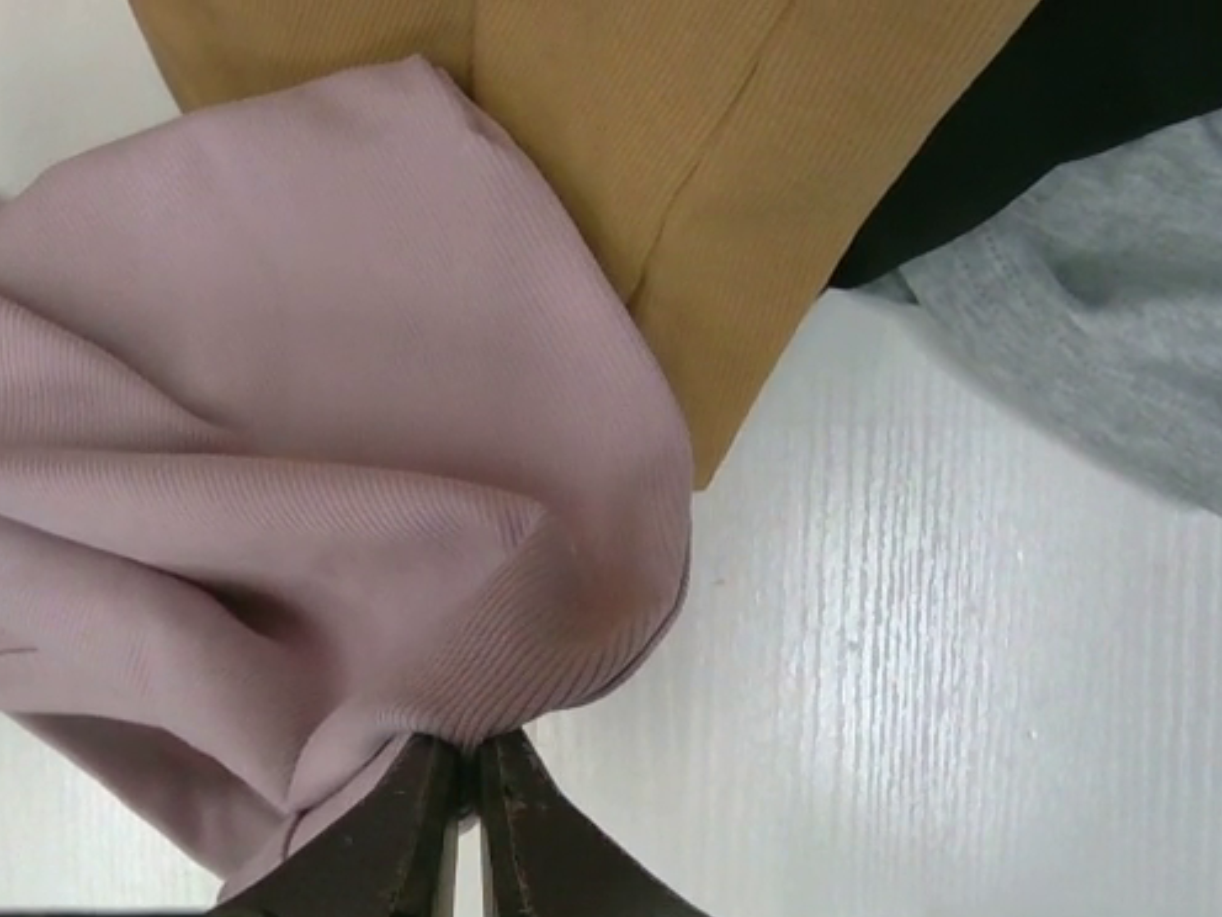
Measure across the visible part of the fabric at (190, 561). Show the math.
True size ≈ 20.7 cm
Opposite edges: (131, 138), (236, 880)
Size in the image = sqrt((236 - 131)^2 + (880 - 138)^2) = 749 px
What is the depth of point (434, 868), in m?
0.091
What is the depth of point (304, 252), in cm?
23.7
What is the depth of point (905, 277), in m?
0.227
